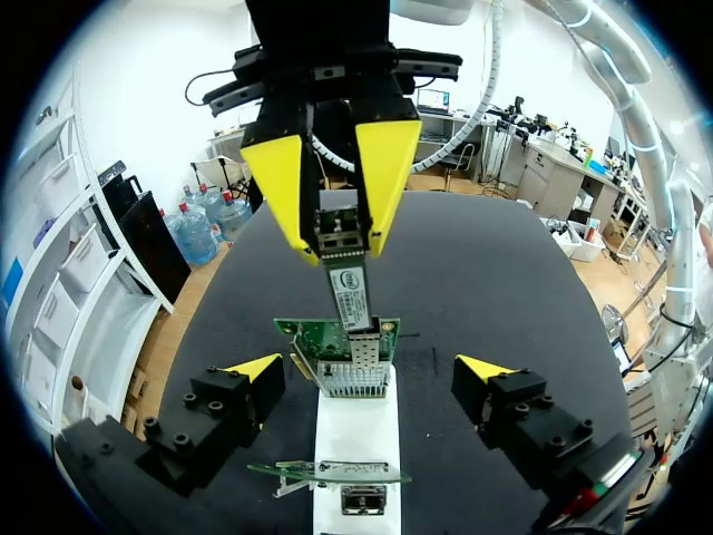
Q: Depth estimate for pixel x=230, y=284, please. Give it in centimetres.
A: 33.1 centimetres
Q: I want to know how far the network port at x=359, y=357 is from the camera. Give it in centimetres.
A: 13.6 centimetres
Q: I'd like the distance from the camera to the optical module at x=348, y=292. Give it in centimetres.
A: 9.6 centimetres
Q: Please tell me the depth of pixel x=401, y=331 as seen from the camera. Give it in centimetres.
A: 27.6 centimetres
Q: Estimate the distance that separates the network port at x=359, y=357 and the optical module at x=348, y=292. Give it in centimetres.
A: 5.9 centimetres
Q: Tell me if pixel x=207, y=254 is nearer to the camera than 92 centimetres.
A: No
